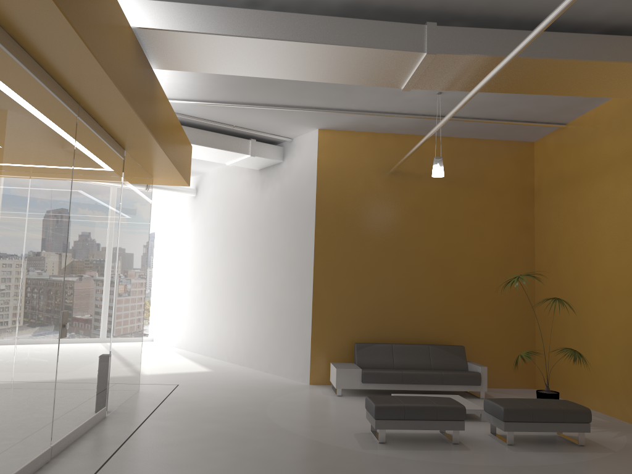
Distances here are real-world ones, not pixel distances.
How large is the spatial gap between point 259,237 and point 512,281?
549 cm

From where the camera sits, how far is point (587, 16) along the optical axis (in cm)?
566

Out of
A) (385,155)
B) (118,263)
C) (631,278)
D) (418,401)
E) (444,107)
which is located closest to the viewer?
(418,401)

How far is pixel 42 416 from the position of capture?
15.4ft

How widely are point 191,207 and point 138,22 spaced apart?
368 inches

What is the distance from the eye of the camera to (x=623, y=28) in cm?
586

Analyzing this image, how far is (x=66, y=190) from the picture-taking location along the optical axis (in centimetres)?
504

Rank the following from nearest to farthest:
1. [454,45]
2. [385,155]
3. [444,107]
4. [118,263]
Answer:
[454,45], [118,263], [444,107], [385,155]

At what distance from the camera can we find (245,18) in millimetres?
5372

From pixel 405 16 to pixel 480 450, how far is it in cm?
461

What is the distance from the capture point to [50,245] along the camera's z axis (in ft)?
15.4

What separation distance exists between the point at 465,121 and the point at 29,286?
6.97 metres

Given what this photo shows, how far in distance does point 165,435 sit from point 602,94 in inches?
252

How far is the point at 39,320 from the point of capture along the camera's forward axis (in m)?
4.55

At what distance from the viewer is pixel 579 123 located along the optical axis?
8.69 meters

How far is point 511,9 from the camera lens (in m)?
5.56

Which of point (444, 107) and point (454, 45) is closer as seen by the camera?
point (454, 45)

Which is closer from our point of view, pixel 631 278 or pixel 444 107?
pixel 631 278

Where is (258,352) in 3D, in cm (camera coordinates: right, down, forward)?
(-114, 229, 1088)

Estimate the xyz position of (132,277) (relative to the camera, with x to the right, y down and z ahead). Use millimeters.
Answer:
(-2545, 560, 7588)

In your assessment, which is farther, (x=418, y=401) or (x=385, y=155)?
(x=385, y=155)

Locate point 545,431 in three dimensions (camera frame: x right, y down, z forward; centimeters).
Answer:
(249, 211, 594)

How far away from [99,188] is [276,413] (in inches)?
140
